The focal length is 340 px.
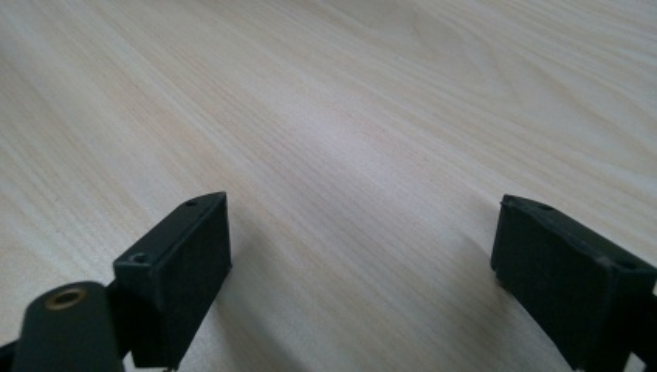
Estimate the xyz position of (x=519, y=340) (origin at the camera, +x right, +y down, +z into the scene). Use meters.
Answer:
(0.052, 0.042, 0.090)

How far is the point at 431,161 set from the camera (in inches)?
4.67

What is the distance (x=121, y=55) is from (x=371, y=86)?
0.109 meters

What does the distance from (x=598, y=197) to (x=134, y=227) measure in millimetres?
152

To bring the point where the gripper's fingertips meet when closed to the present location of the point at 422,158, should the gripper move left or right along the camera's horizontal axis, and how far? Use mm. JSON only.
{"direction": "right", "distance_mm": 24}

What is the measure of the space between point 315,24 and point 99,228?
0.122 m

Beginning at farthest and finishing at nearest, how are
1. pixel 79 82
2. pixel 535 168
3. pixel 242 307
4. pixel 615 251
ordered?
pixel 79 82 > pixel 535 168 > pixel 242 307 > pixel 615 251

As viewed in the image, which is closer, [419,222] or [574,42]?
[419,222]

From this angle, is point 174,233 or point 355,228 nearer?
point 174,233

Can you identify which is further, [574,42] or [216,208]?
[574,42]

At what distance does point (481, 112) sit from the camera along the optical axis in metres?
0.130

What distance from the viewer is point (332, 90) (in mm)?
135

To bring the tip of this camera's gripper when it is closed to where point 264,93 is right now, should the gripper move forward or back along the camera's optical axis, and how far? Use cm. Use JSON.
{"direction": "forward", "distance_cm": 2.2}

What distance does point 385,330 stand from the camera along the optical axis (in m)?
0.091

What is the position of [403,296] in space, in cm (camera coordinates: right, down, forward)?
(2.2, 3.2, 9.6)

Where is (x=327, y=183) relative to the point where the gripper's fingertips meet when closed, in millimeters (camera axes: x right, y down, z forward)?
(-9, -7, 2)

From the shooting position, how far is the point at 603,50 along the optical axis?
0.483 feet

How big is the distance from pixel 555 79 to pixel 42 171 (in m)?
0.199

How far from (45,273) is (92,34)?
0.112m

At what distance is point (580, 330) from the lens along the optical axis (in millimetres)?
62

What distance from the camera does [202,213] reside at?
74mm

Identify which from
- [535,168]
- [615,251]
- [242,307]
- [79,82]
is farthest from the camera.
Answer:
[79,82]

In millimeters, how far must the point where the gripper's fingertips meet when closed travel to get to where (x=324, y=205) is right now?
10

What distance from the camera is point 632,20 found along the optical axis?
15.8 centimetres

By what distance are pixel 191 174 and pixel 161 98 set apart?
4.0cm

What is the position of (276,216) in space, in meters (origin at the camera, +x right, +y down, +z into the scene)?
(-0.017, 0.010, 0.108)

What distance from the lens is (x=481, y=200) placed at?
0.111m
